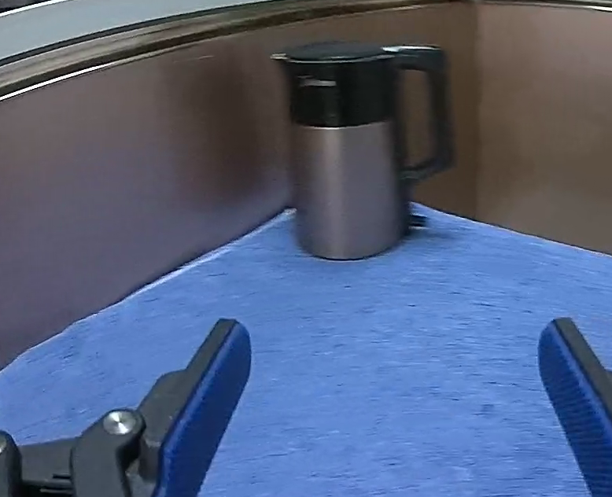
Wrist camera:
Of point [5, 276] and point [145, 189], the camera is closer to point [5, 276].
As the crow flies, point [462, 59] to point [415, 340] is 0.829m.
As the crow flies, point [97, 40] to point [145, 189] is 0.179m.
